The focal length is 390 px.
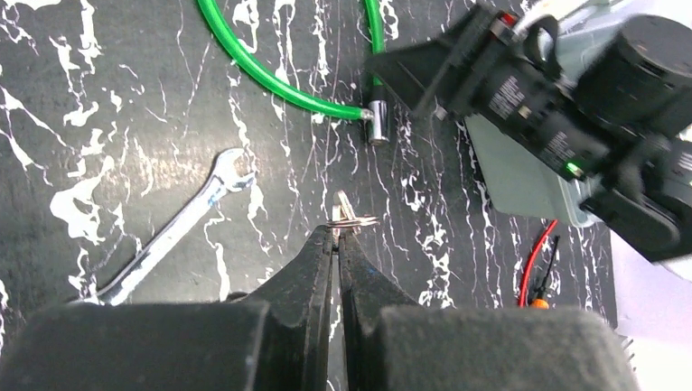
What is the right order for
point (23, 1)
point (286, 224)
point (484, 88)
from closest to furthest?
1. point (23, 1)
2. point (484, 88)
3. point (286, 224)

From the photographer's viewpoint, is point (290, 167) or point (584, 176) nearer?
point (584, 176)

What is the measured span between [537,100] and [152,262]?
308 mm

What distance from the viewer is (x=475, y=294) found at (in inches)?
19.75

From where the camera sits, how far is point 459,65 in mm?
298

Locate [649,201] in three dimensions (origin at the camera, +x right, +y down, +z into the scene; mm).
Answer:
(205, 4, 264)

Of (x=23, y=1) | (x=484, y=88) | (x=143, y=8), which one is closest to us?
(x=23, y=1)

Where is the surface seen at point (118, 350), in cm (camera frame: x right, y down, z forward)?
(-1.8, 1.3, 3.1)

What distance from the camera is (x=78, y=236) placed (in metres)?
0.25

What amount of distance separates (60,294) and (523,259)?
0.55m

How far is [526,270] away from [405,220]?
0.845 feet

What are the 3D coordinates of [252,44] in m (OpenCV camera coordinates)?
(-0.079, -0.128, 0.327)

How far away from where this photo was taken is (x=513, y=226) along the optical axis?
21.96 inches

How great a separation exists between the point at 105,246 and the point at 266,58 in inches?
7.65

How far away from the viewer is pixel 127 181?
0.882ft

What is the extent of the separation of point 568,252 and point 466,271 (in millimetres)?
278

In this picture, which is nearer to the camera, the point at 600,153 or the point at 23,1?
the point at 23,1

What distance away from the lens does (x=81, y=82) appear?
253 mm

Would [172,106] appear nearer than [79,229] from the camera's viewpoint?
No

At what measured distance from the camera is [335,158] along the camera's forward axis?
375 mm

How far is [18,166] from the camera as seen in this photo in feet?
0.77

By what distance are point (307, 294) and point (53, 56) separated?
26.5cm

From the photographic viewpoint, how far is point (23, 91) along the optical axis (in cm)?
23.5
